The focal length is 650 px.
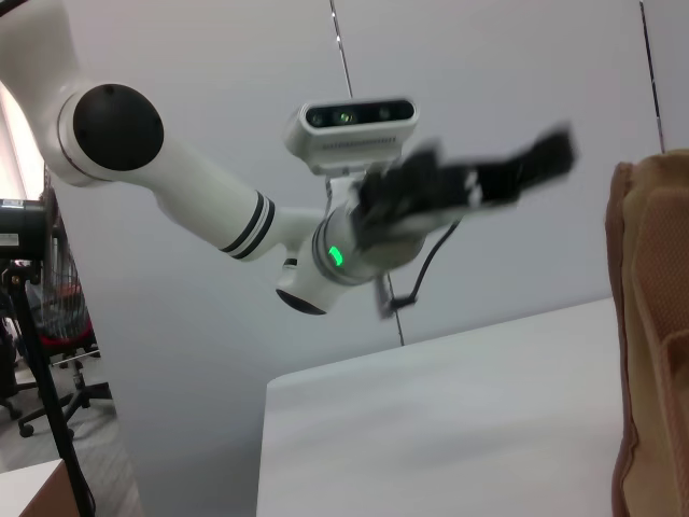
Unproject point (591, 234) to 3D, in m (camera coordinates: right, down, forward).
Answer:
(0.328, -0.035, 0.897)

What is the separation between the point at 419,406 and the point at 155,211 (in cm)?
42.6

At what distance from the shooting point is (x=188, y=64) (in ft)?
2.704

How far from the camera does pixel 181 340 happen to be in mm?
872

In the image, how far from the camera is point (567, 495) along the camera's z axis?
0.462 metres

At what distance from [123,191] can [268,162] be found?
18.9cm

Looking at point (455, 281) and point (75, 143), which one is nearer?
point (75, 143)

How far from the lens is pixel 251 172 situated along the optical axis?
0.846 meters

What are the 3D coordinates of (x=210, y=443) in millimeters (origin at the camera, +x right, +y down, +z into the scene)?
(-193, 249, 893)

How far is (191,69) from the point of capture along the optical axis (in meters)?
0.825

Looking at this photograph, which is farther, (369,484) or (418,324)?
(418,324)

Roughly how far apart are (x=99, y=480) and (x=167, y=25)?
6.708ft

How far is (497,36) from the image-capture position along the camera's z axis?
0.853 m

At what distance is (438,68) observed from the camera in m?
0.850

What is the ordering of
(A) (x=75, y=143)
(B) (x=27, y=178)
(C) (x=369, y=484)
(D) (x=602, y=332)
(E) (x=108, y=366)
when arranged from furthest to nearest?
1. (B) (x=27, y=178)
2. (E) (x=108, y=366)
3. (D) (x=602, y=332)
4. (C) (x=369, y=484)
5. (A) (x=75, y=143)

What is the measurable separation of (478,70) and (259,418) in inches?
21.63

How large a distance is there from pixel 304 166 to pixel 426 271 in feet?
0.713

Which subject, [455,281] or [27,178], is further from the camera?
[27,178]

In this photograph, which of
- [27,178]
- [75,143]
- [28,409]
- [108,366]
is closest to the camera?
[75,143]

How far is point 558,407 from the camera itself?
0.600 metres

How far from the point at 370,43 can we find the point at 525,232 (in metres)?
0.324

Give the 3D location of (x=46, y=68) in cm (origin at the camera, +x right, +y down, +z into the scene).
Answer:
(-20.8, -13.1, 44.9)

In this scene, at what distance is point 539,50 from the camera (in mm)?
861
